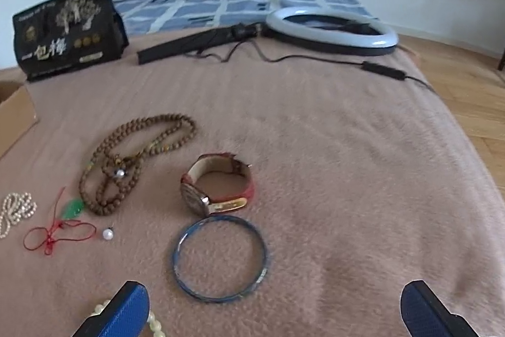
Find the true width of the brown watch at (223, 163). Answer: Roughly 6.0 cm.
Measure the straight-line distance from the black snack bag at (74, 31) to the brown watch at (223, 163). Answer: Looks like 43.5 cm.
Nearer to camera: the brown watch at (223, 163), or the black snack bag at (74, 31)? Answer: The brown watch is nearer the lens.
